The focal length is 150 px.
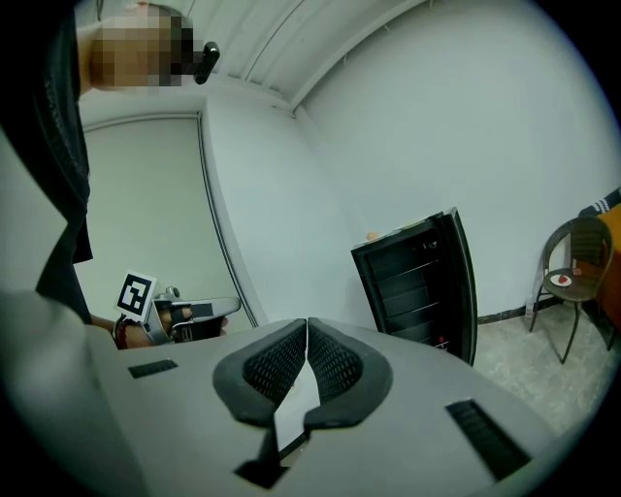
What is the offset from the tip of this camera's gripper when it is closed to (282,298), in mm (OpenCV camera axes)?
(-136, 214, 635)

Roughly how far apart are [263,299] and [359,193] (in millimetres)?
1110

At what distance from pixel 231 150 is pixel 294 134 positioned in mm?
843

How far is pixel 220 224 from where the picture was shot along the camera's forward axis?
29.33 inches

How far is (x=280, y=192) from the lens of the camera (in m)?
0.95

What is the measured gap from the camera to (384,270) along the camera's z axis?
806 mm

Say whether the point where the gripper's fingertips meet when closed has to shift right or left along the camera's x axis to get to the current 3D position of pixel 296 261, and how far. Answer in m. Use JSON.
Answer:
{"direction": "left", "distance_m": 0.074}

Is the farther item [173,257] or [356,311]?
[356,311]

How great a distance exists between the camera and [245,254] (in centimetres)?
68.3

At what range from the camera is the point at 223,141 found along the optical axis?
0.75 meters

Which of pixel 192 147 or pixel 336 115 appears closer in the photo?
pixel 192 147

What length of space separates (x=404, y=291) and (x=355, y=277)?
485 millimetres

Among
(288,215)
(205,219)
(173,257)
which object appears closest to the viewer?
(173,257)

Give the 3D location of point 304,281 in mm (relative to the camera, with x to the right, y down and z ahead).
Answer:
(-34, 206, 864)

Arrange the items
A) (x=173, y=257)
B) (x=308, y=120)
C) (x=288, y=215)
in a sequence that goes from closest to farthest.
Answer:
(x=173, y=257) → (x=288, y=215) → (x=308, y=120)

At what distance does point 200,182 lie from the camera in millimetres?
754

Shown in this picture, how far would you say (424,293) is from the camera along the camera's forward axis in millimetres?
722

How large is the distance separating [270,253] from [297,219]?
329mm

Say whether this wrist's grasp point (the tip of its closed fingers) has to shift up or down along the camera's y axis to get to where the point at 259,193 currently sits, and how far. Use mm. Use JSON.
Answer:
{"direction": "up", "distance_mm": 382}

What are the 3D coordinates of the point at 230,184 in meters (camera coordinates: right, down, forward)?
(-0.441, -0.350, 0.720)

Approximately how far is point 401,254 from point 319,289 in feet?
1.77

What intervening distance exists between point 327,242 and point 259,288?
63.1 cm

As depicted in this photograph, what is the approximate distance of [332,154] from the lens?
1270 millimetres

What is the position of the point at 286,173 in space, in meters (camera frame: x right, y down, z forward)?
(-0.179, -0.575, 1.050)

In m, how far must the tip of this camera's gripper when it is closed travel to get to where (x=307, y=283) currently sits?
0.79

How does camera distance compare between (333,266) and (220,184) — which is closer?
(220,184)

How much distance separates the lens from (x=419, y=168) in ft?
2.76
